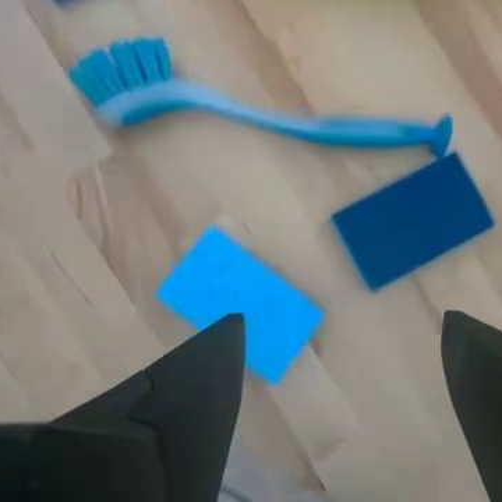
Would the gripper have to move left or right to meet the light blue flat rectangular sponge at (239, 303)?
Left.
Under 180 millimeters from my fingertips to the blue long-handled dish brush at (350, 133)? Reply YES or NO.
NO.
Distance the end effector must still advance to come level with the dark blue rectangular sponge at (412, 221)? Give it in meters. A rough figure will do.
0.22 meters.
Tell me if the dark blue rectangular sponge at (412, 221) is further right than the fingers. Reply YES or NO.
YES.
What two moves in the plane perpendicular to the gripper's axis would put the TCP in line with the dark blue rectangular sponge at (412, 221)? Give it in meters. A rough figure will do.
0.07 meters right, 0.04 meters down.
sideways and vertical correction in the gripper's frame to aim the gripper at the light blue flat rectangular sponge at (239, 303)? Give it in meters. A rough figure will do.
0.06 meters left, 0.09 meters down.
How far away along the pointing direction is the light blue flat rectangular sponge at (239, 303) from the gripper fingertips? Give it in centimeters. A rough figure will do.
19 centimeters.
